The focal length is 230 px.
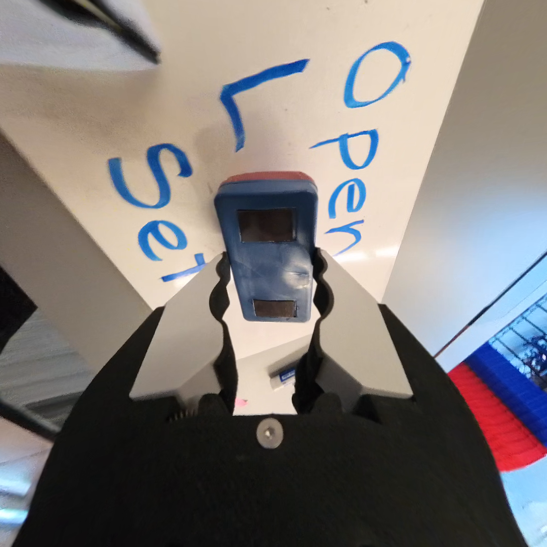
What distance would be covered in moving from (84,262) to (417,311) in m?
0.391

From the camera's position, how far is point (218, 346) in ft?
0.245

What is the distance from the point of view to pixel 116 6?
68 millimetres

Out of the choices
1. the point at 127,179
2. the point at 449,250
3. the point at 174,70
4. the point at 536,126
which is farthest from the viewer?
the point at 449,250

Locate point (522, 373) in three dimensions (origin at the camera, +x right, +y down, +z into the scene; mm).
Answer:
(3570, 1430, 3296)

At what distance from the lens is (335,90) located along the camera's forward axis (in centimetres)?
12.2

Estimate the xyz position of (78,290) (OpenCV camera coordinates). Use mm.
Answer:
(-132, 11, 155)

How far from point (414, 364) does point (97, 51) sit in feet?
0.450

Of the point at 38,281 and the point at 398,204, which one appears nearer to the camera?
the point at 38,281

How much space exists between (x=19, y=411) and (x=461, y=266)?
2239 millimetres

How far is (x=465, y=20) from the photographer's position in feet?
0.388

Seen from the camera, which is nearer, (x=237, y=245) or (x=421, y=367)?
(x=421, y=367)

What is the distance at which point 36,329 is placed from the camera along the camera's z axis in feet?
3.442

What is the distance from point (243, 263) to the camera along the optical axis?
142 mm

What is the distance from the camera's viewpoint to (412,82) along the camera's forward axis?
13.0 centimetres

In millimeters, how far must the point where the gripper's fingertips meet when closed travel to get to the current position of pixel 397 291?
205

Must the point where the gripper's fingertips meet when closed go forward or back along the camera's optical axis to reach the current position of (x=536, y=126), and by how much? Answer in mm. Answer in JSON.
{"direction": "forward", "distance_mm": 25}

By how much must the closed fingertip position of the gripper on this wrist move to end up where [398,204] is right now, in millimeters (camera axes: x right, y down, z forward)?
(104, -44, 36)

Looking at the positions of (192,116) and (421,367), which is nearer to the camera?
(421,367)

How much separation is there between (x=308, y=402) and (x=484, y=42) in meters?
0.254

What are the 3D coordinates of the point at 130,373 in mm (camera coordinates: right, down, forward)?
(-42, 29, 67)

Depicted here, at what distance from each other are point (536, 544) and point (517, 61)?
6.468m

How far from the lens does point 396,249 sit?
0.747 feet

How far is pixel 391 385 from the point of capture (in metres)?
0.063

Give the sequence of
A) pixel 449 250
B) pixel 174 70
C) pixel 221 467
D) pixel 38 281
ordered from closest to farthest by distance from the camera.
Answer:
pixel 221 467 → pixel 174 70 → pixel 38 281 → pixel 449 250

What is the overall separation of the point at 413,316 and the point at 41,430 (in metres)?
2.298

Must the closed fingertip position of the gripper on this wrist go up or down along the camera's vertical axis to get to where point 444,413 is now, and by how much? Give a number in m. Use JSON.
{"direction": "down", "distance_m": 0.048}
